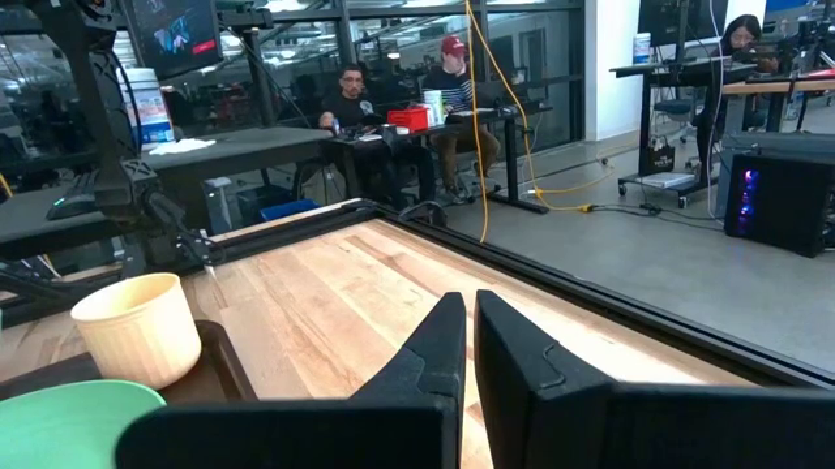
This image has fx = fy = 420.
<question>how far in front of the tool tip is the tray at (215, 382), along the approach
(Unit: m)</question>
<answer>0.229 m.</answer>
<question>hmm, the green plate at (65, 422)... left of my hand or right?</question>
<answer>Left.</answer>
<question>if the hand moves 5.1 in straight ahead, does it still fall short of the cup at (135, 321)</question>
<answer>Yes.</answer>
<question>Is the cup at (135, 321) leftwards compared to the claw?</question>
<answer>Yes.</answer>
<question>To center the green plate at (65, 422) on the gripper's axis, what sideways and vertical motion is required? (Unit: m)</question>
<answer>0.307 m left, then 0.213 m down.</answer>
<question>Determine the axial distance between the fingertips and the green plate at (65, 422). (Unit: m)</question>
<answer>0.171 m.</answer>
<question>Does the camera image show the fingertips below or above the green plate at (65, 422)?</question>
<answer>Above.</answer>
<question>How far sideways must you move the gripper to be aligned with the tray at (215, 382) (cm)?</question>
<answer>21.1 cm left.</answer>
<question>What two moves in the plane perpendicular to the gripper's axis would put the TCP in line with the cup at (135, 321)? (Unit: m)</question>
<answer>0.263 m left, then 0.145 m down.</answer>
